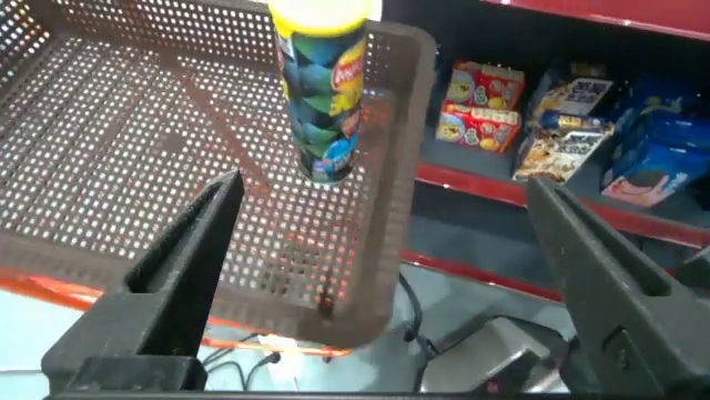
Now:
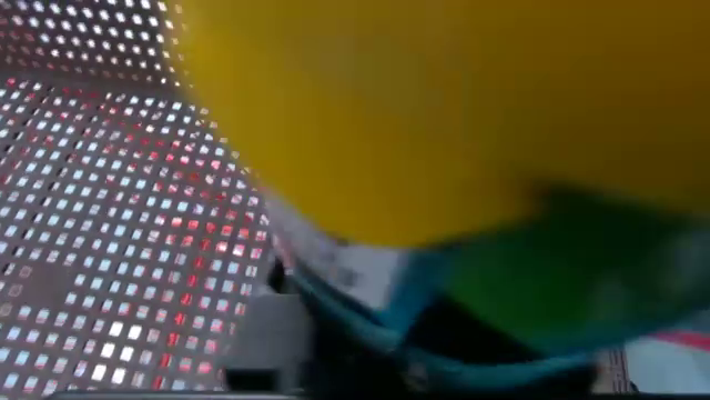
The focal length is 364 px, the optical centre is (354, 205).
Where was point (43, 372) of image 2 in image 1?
[174, 177]
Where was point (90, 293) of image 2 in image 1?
[194, 148]
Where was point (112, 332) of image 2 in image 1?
[205, 164]
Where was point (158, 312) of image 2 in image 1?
[226, 157]
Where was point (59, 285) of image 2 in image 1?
[179, 143]
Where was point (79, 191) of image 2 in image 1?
[188, 104]
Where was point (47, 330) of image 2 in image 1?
[175, 161]
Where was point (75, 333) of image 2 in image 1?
[188, 163]
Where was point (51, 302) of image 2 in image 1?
[176, 150]
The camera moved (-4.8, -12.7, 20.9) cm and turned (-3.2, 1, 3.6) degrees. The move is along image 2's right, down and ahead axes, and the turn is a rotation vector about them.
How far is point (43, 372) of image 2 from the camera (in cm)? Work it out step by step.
In image 1: (174, 177)
Lens distortion: small
Without the rotation = (174, 177) rotated by (3.2, -1, -3.6) degrees = (163, 168)
Parallax in y = 168 - 372 = -204 px
Pixels from centre = 168 - 205 = -37 px
Depth = (focal length * move down - pixels from centre * move ahead) / parallax = (364 * (-12.7) - (-37) * 20.9) / (-204) = (-4622.8 - (-773.3)) / (-204) = -3849.5 / (-204) = 18.9 cm
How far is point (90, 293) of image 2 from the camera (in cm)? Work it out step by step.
In image 1: (194, 148)
Lens distortion: small
Without the rotation = (194, 148) rotated by (3.2, -1, -3.6) degrees = (181, 137)
Parallax in y = 137 - 293 = -156 px
Pixels from centre = 137 - 205 = -68 px
Depth = (focal length * move down - pixels from centre * move ahead) / parallax = (364 * (-12.7) - (-68) * 20.9) / (-156) = (-4622.8 - (-1421.2)) / (-156) = -3201.6 / (-156) = 20.5 cm
